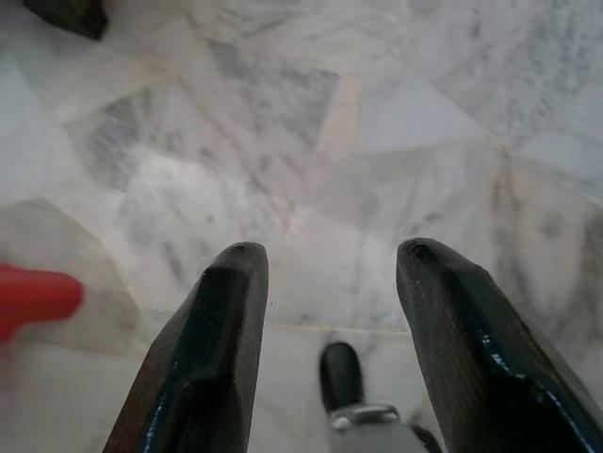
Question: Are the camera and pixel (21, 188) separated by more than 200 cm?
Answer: No

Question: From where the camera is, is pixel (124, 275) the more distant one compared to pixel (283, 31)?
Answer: No

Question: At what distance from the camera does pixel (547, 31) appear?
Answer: Roughly 81.6 cm

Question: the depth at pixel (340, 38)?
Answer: Roughly 81.2 cm

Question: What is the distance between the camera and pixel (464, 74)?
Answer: Roughly 79.5 cm

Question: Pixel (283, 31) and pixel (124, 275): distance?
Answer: Roughly 58.8 cm

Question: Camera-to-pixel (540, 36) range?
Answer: Roughly 81.4 cm

